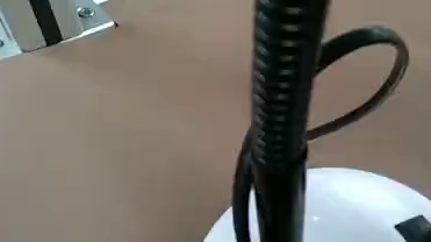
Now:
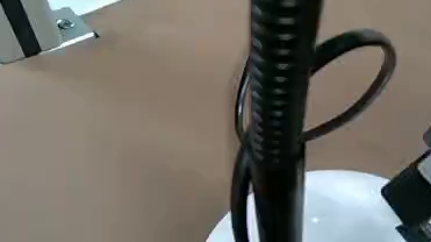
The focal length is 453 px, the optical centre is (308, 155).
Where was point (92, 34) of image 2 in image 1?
[111, 23]
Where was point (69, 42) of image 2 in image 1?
[89, 31]
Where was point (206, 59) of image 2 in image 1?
[225, 51]
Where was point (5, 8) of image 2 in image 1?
out of view
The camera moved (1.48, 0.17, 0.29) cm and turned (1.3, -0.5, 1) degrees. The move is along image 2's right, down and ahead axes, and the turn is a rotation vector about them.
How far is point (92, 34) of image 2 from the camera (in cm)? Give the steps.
Match in image 1: (111, 23)
Lens distortion: small
Corrected for the turn = (111, 23) rotated by (-1.3, 0.5, -1) degrees = (115, 38)
Disparity in x = 115 - 92 = 23 px
Pixels from centre = 115 - 308 = -193 px
Depth = (focal length · move right - pixels from centre · move ahead) / disparity = (453 · 1.48 - (-193) · 0.29) / 23 = (670.44 - (-55.97)) / 23 = 726.41 / 23 = 31.6 cm
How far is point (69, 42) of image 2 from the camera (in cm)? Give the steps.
Match in image 1: (89, 31)
Lens distortion: small
Corrected for the turn = (89, 31) rotated by (-1.3, 0.5, -1) degrees = (93, 46)
Disparity in x = 93 - 69 = 24 px
Pixels from centre = 93 - 308 = -215 px
Depth = (focal length · move right - pixels from centre · move ahead) / disparity = (453 · 1.48 - (-215) · 0.29) / 24 = (670.44 - (-62.35)) / 24 = 732.79 / 24 = 30.5 cm
